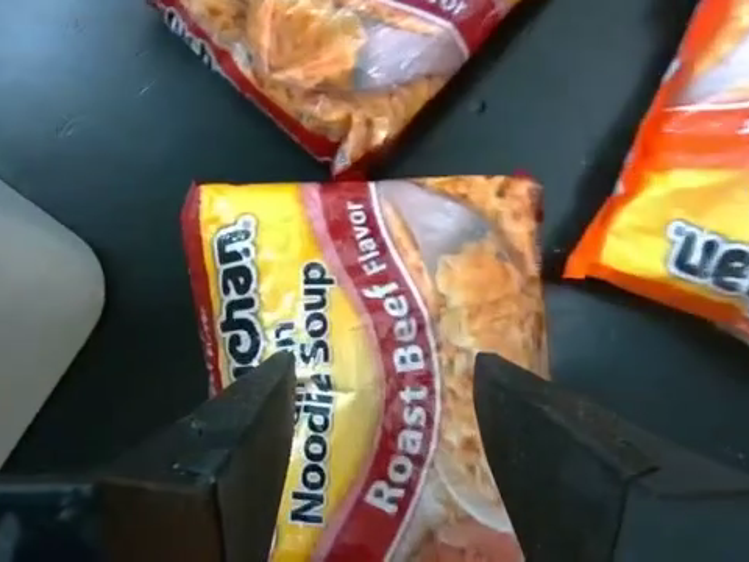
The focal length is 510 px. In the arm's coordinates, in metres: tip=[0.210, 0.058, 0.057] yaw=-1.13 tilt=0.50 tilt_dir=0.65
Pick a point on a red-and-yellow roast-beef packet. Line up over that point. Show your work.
Red-and-yellow roast-beef packet: at (367, 330)
Where the gripper would land: (389, 370)
Gap right in the picture ≈ -0.005 m
Gap up in the picture ≈ 0.010 m
Picture right, in the arm's axes = (cos(yaw), sin(yaw)) = (cos(-1.13), sin(-1.13)) = (0.427, -0.904)
Picture up, in the arm's axes = (-sin(yaw), cos(yaw)) = (0.904, 0.427)
Move = gap right * picture right + gap up * picture up = -0.005 * (0.427, -0.904) + 0.010 * (0.904, 0.427) = (0.007, 0.009) m
Goal = tip + move = (0.210, 0.058) + (0.007, 0.009) = (0.217, 0.067) m
Length of the move = sqrt(0.007^2 + 0.009^2) = 0.011 m
Lined up already (within 0.02 m)? 0.011 < 0.02, so yes
